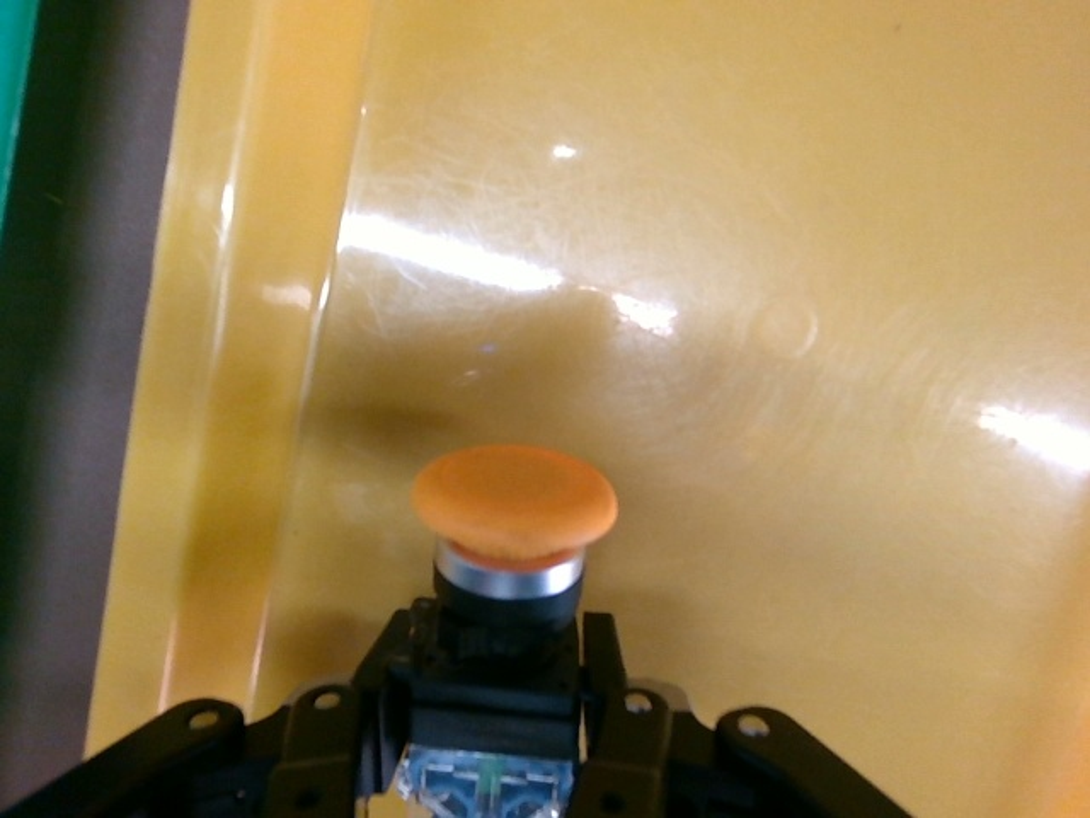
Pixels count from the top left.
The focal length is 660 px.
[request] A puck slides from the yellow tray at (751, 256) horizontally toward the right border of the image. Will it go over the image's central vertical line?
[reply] no
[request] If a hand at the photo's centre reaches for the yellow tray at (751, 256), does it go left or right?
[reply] right
